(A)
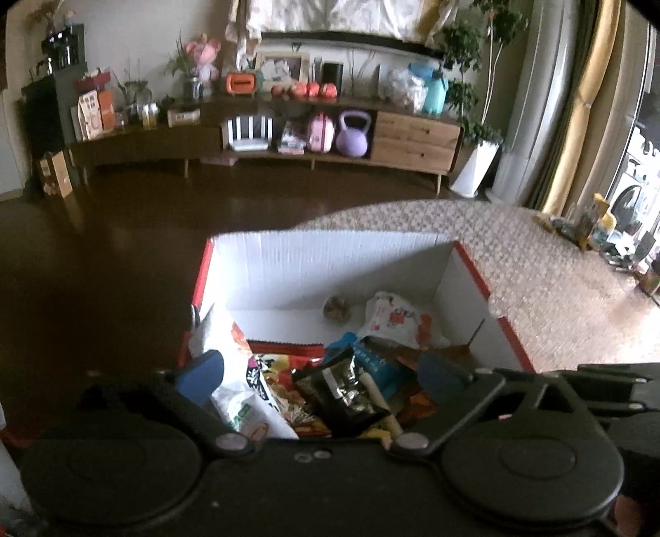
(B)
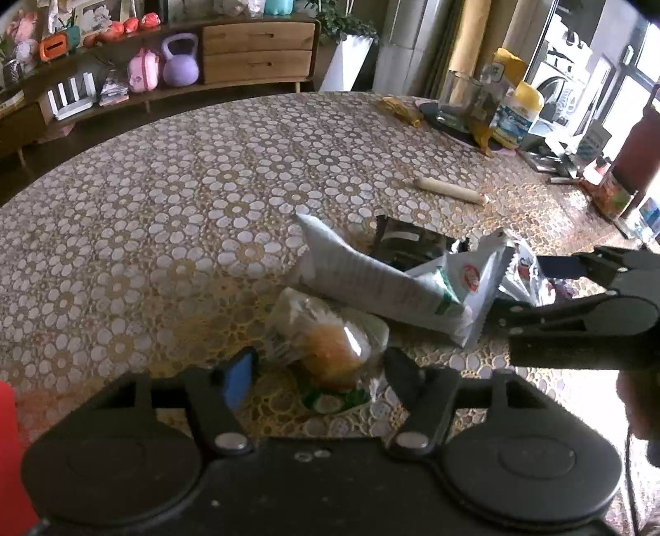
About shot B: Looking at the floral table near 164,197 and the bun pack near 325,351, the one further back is the floral table.
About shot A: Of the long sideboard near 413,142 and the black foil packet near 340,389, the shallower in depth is the black foil packet.
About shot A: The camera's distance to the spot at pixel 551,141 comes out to 133.8 centimeters.
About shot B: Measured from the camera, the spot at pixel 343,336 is 14.1 centimeters away.
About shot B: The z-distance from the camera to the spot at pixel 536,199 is 31.4 centimeters.
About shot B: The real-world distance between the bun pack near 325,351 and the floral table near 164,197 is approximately 18.9 centimeters.
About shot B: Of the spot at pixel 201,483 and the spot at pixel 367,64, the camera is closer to the spot at pixel 201,483.
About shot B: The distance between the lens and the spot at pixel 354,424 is 15.0 centimeters.
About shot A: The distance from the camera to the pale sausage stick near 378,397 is 25.6 centimeters.
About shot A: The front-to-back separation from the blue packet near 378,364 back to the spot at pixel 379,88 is 130.1 centimeters.
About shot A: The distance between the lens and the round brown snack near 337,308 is 34.3 centimeters.
